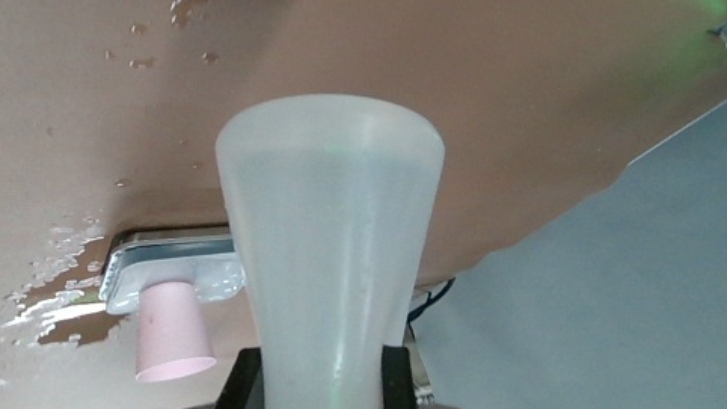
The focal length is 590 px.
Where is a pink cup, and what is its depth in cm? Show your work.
Pixel: (172, 334)
Edges: (155, 286), (177, 377)
Size in pixels = √((177 − 155)² + (377 − 286)²) = 94 px
Physical size ≈ 9.2 cm
Distance from the camera = focal length × physical size / size in pixels = 590 × 9.2 / 94 = 57.7 cm
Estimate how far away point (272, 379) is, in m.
0.141
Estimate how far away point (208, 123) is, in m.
0.439
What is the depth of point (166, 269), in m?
0.568
